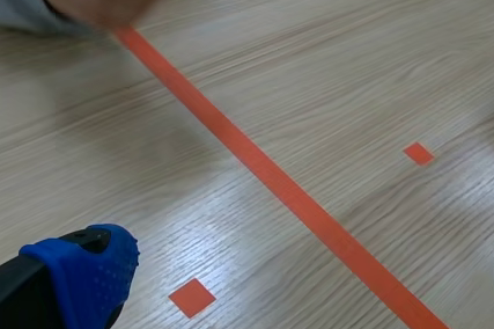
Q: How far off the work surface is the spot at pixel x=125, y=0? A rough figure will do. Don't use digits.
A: Eight centimetres.
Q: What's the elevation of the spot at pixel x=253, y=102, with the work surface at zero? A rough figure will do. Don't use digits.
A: Zero centimetres.
